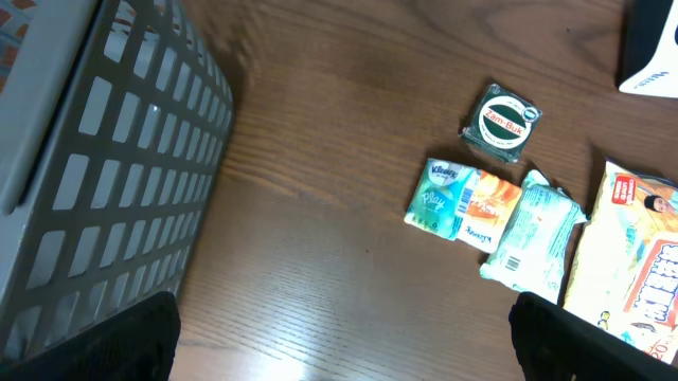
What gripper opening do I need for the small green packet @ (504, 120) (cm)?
Roughly 6.2 cm
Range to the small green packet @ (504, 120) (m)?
Roughly 0.360 m
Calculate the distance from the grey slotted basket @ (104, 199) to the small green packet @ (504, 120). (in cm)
Roughly 35.6 cm
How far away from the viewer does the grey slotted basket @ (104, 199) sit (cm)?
Roughly 18.6 cm
